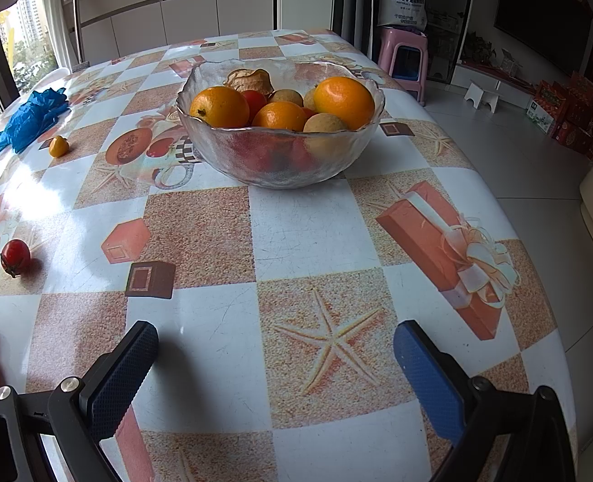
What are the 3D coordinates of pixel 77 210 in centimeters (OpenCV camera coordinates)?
(-14.8, -2.2, 14.6)

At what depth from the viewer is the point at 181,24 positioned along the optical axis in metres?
1.024

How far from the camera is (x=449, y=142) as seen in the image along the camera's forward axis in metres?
0.202

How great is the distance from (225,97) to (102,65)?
0.484 metres

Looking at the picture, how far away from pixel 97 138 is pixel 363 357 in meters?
0.271

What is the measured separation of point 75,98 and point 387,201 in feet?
1.409

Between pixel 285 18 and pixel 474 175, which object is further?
pixel 285 18

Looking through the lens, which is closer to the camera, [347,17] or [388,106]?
[388,106]

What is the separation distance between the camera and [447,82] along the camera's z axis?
5.563 ft

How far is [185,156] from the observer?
0.590ft

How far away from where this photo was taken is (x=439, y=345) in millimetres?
110

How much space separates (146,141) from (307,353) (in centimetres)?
19.7

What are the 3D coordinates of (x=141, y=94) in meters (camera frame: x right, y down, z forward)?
(-0.174, -0.170, 0.252)

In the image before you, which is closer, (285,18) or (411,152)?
(411,152)

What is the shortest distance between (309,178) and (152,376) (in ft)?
0.396

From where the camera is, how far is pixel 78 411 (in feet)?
0.149

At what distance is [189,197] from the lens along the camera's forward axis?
0.512 feet

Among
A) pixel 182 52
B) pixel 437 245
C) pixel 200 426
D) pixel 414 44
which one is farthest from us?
pixel 414 44

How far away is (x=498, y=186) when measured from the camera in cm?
109.5

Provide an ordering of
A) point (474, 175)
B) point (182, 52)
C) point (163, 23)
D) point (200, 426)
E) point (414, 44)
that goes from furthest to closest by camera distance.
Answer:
point (414, 44)
point (163, 23)
point (182, 52)
point (474, 175)
point (200, 426)

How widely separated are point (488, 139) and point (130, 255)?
191.2 centimetres

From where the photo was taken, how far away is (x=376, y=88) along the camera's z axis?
0.151 metres

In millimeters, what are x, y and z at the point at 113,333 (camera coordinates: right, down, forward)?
(-84, 43, 104)
